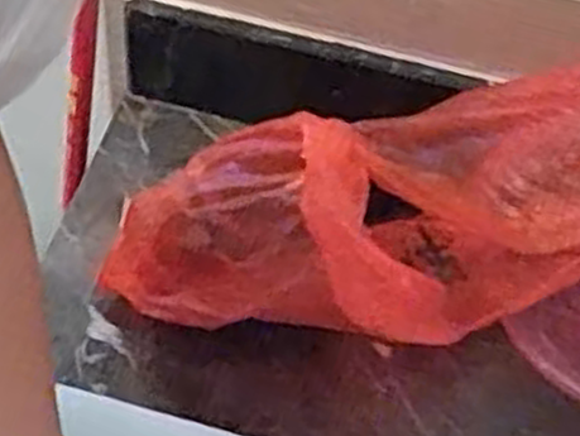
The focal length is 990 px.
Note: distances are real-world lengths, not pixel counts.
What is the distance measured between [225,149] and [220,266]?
0.071m

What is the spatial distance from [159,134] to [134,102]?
0.107 ft

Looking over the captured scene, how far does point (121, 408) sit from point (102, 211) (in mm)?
228

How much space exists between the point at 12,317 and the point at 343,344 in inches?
14.45

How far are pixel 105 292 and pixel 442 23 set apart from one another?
29.8 cm

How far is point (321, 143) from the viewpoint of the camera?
54.9 cm

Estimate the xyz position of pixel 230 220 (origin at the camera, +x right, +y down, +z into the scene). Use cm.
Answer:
(-3.5, 0.1, 57.5)

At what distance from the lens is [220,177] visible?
23.41 inches

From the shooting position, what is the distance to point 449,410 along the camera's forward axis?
669 mm

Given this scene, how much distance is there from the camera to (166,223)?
61.0cm

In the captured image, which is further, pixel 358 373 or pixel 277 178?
pixel 358 373

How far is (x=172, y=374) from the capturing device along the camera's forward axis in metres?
0.672

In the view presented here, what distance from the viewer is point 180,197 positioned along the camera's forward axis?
23.80 inches

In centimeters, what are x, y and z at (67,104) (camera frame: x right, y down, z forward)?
(-19.1, -9.8, 83.7)

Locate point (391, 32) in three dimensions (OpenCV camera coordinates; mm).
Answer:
(71, -131, 690)

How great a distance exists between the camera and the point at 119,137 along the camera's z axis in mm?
772

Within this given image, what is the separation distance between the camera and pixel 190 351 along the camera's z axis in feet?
2.234

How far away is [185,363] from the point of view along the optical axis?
2.220ft

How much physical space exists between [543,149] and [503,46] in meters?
0.106
